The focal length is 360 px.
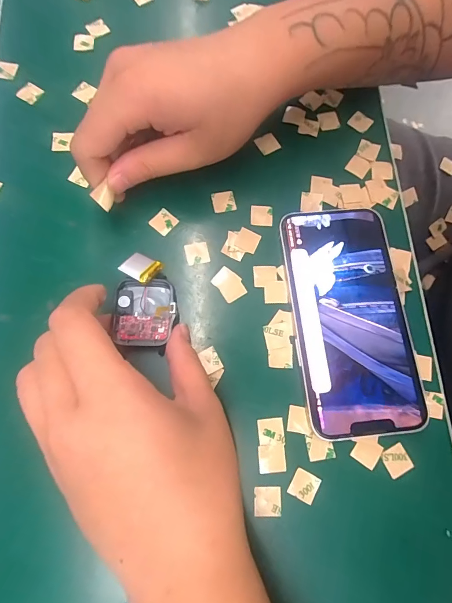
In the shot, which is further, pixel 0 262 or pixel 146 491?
pixel 0 262

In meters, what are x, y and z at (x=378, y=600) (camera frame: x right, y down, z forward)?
(0.083, 0.163, 0.195)

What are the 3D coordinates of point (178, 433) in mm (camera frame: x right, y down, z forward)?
(-20, 56, 153)

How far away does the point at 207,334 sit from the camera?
0.745 feet

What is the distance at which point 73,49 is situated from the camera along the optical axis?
283 millimetres

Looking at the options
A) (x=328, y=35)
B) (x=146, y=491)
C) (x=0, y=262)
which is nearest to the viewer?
(x=146, y=491)

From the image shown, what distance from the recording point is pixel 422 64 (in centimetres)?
24.6

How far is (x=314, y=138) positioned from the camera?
269 millimetres

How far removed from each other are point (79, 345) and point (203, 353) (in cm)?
8.7

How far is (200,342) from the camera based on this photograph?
0.23 metres

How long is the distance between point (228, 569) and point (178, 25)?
0.38 meters

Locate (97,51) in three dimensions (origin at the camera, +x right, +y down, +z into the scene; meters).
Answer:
(-0.102, -0.199, 0.286)

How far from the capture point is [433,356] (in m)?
0.23

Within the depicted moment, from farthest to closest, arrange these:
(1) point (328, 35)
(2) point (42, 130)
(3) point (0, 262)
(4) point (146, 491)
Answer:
1. (2) point (42, 130)
2. (3) point (0, 262)
3. (1) point (328, 35)
4. (4) point (146, 491)

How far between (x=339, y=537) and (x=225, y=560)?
3.49 inches

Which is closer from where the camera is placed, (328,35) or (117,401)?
(117,401)

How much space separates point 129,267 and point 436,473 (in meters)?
0.22

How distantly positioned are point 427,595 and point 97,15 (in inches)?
18.15

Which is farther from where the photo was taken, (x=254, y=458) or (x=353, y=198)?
(x=353, y=198)

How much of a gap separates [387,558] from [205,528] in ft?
0.41

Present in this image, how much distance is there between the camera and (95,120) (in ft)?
0.63

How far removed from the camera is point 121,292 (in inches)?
8.78

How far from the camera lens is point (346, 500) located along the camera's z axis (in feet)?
0.67
